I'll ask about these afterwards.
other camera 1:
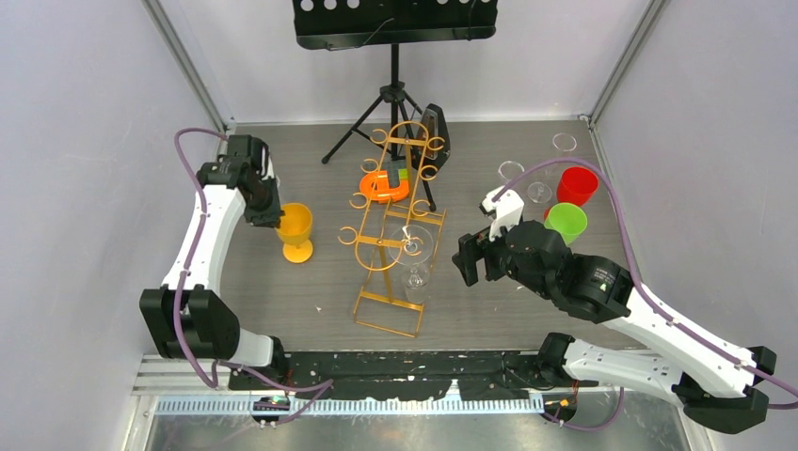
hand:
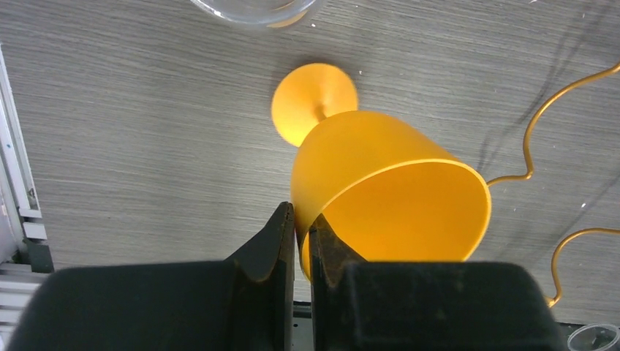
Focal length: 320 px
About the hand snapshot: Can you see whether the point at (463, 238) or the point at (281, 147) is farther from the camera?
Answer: The point at (281, 147)
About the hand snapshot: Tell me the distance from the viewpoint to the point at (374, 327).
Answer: About 1.3 in
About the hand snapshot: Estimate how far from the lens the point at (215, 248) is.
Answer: About 14.0 in
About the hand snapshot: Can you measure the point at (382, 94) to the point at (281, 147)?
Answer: About 4.2 in
